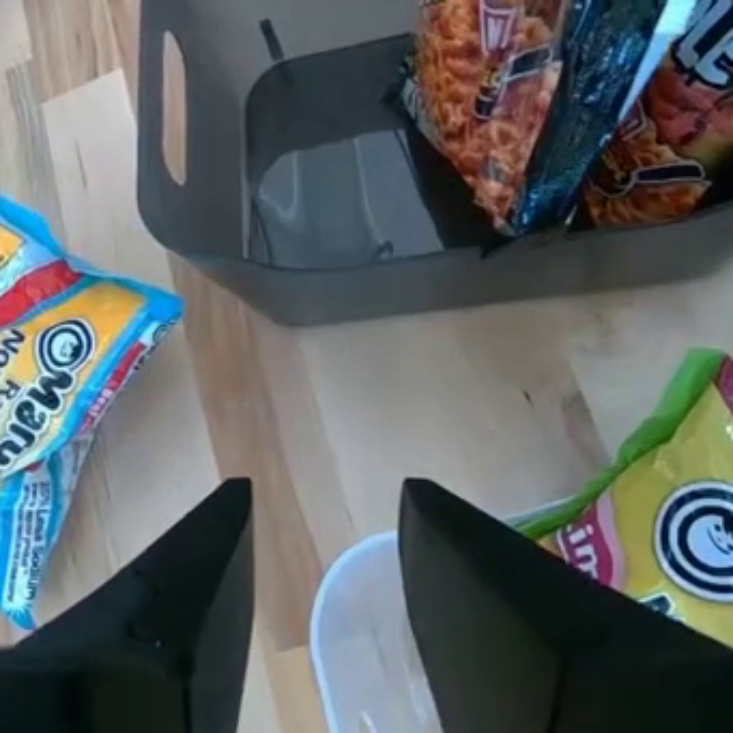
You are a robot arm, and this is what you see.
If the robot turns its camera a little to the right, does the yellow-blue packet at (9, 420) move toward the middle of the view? no
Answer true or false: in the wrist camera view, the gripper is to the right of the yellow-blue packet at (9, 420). true
